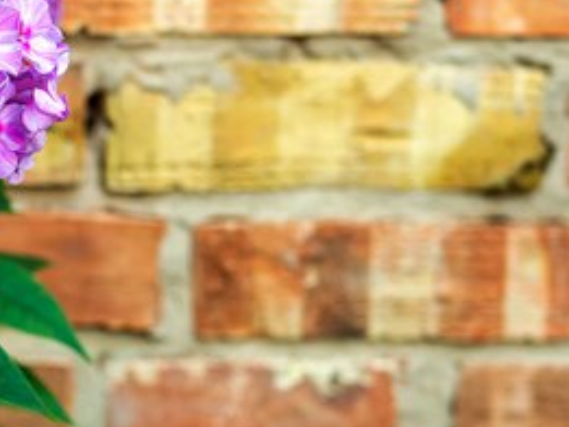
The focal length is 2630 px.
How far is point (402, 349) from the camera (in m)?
1.403
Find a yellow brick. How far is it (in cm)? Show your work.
Location: (334, 127)
Edges: (112, 136), (539, 123)
Apparent span = √((539 - 112)² + (136 - 123)²) = 427 px
Real span ≈ 22.5 cm
Depth = focal length × real span / apparent span = 2630 × 22.5 / 427 = 138.6 cm
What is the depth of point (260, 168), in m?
1.381
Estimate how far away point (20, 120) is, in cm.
102.8
